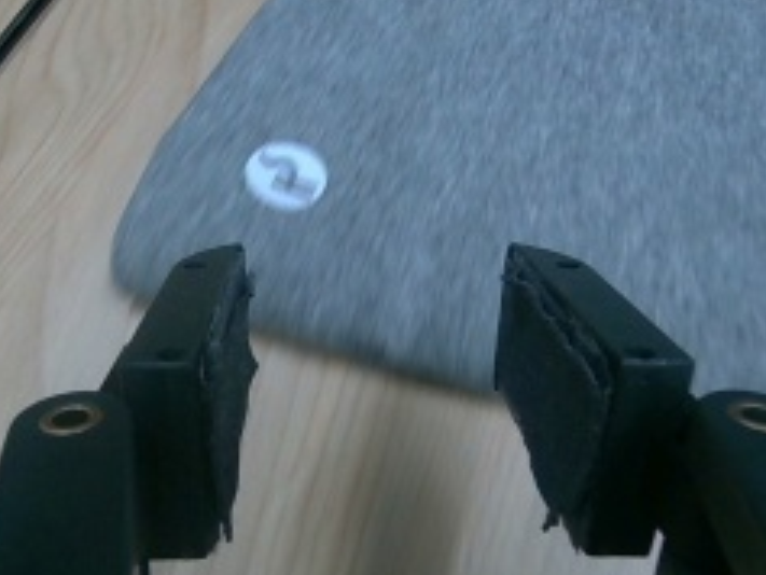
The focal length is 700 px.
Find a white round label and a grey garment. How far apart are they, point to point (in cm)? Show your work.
White round label: at (286, 169), depth ≈ 15.9 cm
Grey garment: at (696, 104), depth ≈ 16.0 cm
Gap across the image ≈ 9.5 cm
Depth gap = 16.0 - 15.9 = 0.1 cm
Distance = √(gap across the image² + depth gap²) = √(9.5² + 0.1²) = 9.5 cm
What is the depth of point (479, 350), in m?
0.137
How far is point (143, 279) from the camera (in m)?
0.148
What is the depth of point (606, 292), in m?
0.088
